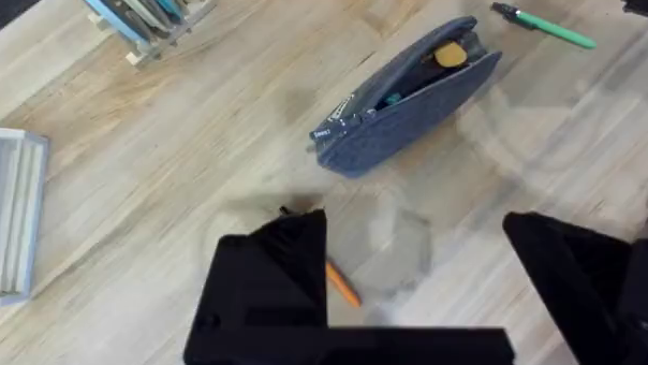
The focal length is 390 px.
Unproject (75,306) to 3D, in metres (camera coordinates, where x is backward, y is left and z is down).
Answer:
(-0.435, 0.277, 0.138)

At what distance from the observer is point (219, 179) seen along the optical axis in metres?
0.463

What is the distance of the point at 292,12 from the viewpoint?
0.497 m

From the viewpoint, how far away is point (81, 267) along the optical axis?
1.445 feet

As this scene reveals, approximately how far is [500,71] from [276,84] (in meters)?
0.288

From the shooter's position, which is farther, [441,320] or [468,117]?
[468,117]

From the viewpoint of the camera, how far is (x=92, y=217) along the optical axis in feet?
1.472

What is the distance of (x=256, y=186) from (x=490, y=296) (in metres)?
0.310

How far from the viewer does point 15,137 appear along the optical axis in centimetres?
41.5

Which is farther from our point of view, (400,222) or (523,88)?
(523,88)

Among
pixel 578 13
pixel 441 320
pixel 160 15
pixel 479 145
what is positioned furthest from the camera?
pixel 578 13

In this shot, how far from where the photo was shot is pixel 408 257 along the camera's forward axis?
46.6 cm

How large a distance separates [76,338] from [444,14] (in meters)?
0.586

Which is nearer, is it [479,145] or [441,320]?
[441,320]

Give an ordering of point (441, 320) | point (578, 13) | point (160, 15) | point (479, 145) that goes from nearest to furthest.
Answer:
point (160, 15)
point (441, 320)
point (479, 145)
point (578, 13)

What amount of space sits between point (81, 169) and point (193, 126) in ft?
0.448

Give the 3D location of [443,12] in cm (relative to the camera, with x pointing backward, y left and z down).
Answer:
(-51.0, -15.5, -22.0)

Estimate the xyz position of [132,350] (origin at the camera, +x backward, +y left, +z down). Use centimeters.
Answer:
(-43.2, 21.3, 18.7)

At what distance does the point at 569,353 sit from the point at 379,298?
9.44 inches

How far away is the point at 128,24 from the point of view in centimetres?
39.1

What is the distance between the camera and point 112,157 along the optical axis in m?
0.459

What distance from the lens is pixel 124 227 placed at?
0.449 m

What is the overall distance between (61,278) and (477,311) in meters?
0.481
